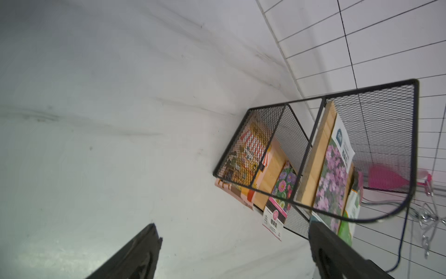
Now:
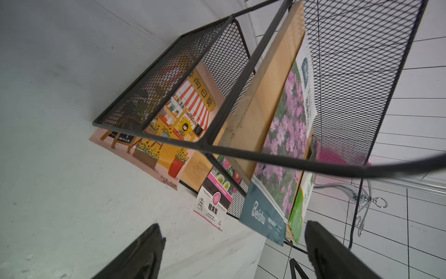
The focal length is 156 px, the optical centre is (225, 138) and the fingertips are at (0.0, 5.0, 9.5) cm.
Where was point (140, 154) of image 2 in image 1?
[233, 188]
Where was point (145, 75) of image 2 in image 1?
[234, 141]
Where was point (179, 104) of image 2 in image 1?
[251, 153]
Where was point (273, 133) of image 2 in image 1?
[321, 186]
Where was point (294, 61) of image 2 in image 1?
[330, 138]
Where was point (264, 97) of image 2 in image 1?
[314, 169]
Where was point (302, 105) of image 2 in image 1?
[339, 157]
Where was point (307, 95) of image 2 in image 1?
[343, 148]
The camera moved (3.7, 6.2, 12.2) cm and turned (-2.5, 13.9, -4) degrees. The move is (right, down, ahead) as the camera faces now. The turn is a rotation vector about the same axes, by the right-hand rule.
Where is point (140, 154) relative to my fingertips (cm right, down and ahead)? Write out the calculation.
In image 1: (233, 188)
Lens distortion: small
Corrected for the turn = (233, 188) rotated by (2.5, -13.9, 4) degrees = (192, 181)
Disparity in x = 192 - 140 = 52 px
Pixels from centre = 192 - 225 = -33 px
Depth = (focal length * move right - pixels from centre * move ahead) / disparity = (156 * 3.7 - (-33) * 12.2) / 52 = (577.2 - (-402.6)) / 52 = 979.8 / 52 = 18.8 cm
Right of the camera = (x - centre x) * depth / focal length = (140 - 225) * 18.8 / 156 = -10.2 cm
Down from the camera = (y - centre y) * depth / focal length = (154 - 138) * 18.8 / 156 = 1.9 cm
From the fingertips = (right, down, depth) - fingertips = (-10.2, 1.9, 18.8) - (0.0, 5.0, 9.5) = (-10.2, -3.1, 9.3) cm
Between the fingers? no
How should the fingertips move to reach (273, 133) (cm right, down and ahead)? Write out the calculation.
In image 1: (321, 186)
Lens distortion: small, but non-square pixels can throw off triangulation
Depth: about 13.1 cm
Right of the camera = (x - centre x) * depth / focal length = (273 - 225) * 13.1 / 156 = 4.0 cm
Down from the camera = (y - centre y) * depth / focal length = (133 - 138) * 13.1 / 156 = -0.4 cm
From the fingertips = (right, down, depth) - fingertips = (4.0, -0.4, 13.1) - (0.0, 5.0, 9.5) = (4.0, -5.4, 3.6) cm
Between the fingers? no
